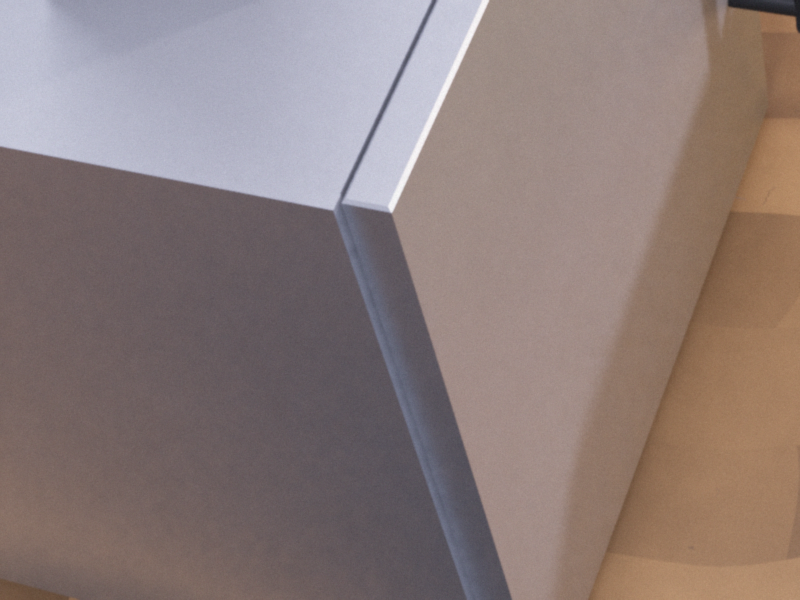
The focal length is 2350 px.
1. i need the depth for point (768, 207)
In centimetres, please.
~93.8 cm.
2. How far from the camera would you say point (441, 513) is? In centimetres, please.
~72.3 cm.
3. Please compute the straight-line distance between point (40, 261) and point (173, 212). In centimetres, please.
~6.8 cm.
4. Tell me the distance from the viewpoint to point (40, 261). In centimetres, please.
~67.8 cm.
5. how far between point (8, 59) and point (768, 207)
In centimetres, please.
~38.5 cm.
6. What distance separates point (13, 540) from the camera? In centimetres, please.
~86.6 cm.
